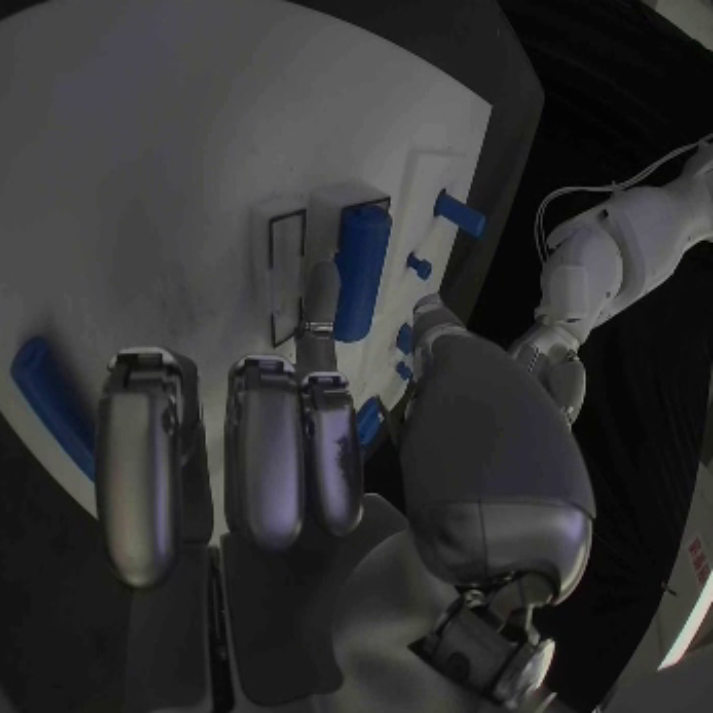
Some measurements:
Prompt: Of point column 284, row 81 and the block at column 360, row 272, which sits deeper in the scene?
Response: The block at column 360, row 272

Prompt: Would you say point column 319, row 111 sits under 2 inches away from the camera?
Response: No

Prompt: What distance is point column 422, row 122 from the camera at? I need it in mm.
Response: 153 millimeters

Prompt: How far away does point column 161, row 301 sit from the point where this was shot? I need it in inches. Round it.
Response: 3 inches

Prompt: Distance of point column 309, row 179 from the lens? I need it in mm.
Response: 113 millimeters

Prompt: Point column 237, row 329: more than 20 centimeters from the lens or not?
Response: No

